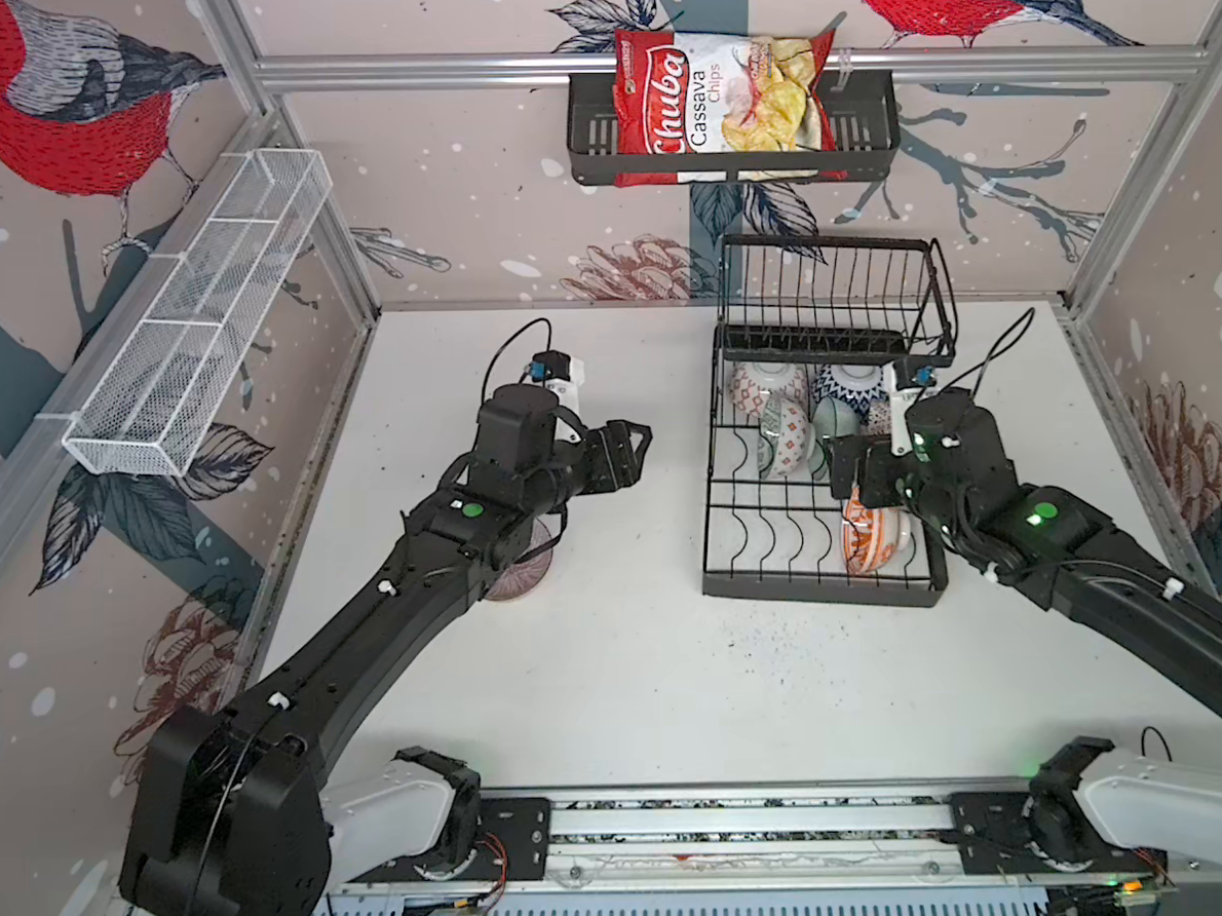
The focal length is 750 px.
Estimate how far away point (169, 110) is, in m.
0.83
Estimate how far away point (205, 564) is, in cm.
87.6
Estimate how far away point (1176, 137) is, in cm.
99.9
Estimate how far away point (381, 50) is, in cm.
93.2
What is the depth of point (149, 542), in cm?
79.0
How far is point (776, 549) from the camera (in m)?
0.93
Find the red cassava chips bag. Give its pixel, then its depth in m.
(688, 109), 0.883 m
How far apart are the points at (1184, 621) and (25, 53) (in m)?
1.01
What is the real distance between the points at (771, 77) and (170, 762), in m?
0.81
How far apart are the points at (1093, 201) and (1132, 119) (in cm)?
13.3
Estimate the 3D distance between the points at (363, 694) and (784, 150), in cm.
70.4
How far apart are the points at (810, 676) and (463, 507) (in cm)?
47.7
